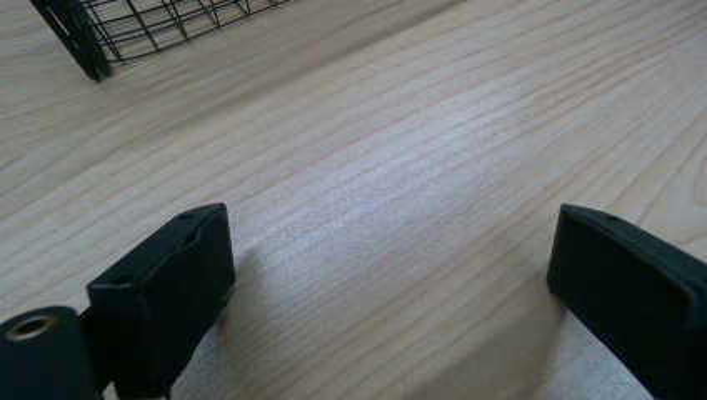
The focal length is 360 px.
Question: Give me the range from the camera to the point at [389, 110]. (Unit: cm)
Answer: 12.7 centimeters

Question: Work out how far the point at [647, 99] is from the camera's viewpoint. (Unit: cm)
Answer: 13.0 centimeters

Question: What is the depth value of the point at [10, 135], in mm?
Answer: 122 millimeters

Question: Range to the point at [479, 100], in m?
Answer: 0.129 meters

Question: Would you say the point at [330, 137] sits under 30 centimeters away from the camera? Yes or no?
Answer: yes

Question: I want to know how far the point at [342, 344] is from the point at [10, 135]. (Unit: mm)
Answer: 131 millimeters

